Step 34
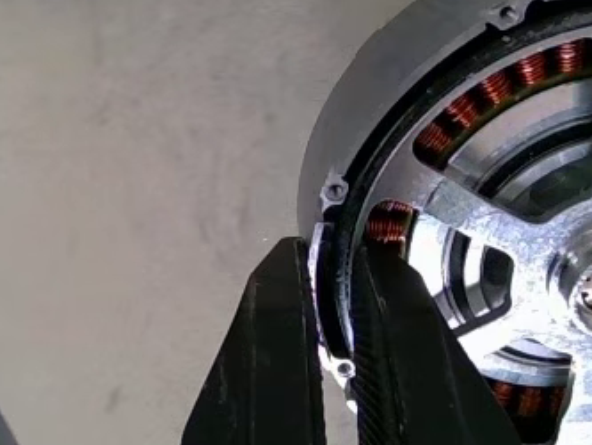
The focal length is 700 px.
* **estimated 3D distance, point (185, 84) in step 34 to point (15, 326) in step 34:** 8.5 cm
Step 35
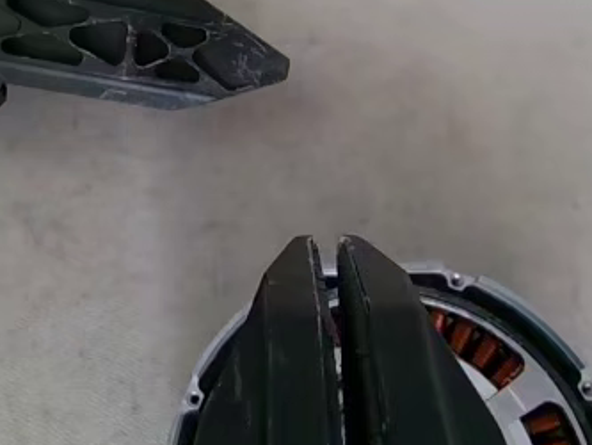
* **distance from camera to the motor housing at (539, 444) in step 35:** 13.0 cm
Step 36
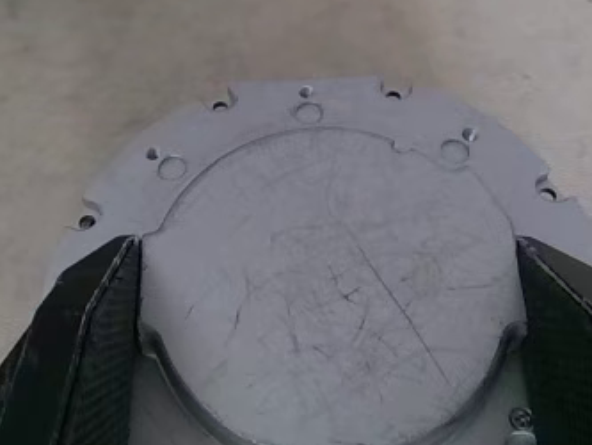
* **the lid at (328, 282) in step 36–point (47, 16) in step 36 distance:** 13.3 cm
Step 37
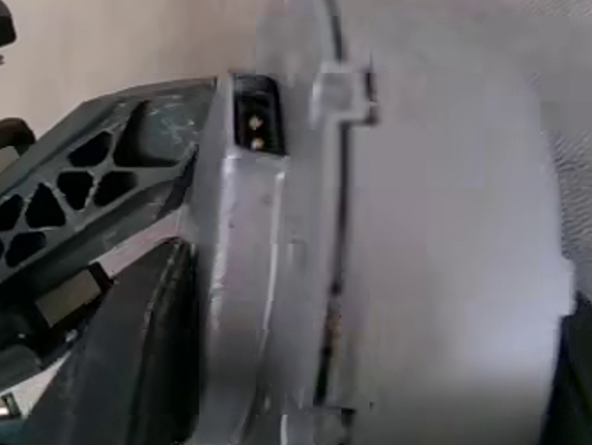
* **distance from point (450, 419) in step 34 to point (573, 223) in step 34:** 3.7 cm
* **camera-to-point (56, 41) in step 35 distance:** 15.4 cm
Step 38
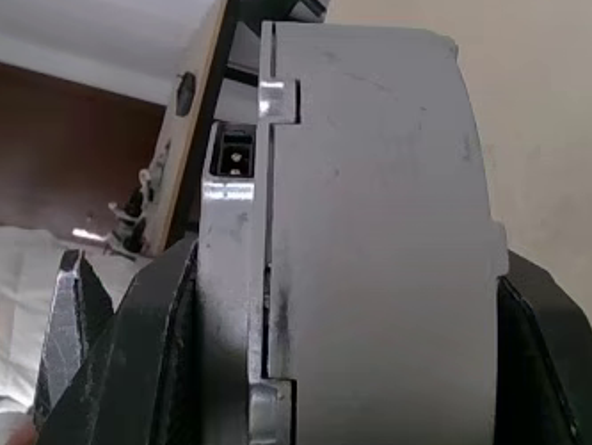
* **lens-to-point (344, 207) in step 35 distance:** 18.8 cm
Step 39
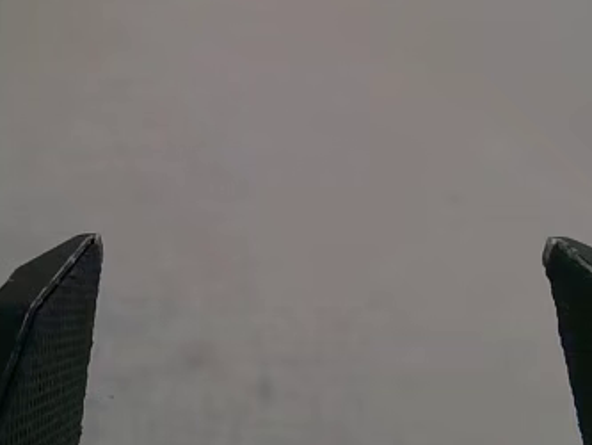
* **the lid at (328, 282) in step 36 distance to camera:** 10.2 cm
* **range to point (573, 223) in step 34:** 9.2 cm
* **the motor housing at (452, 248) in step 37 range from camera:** 7.0 cm
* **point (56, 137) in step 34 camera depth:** 19.4 cm
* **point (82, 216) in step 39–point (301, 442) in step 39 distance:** 10.5 cm
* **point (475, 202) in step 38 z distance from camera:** 7.7 cm
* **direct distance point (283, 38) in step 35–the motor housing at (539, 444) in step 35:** 13.2 cm
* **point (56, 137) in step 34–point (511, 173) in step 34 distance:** 14.0 cm
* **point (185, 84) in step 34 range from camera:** 18.4 cm
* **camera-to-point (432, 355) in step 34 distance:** 7.5 cm
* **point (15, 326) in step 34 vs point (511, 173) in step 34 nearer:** point (511, 173) in step 34
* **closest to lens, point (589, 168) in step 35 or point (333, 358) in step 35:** point (333, 358) in step 35
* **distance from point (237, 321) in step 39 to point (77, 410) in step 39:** 13.4 cm
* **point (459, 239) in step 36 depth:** 10.6 cm
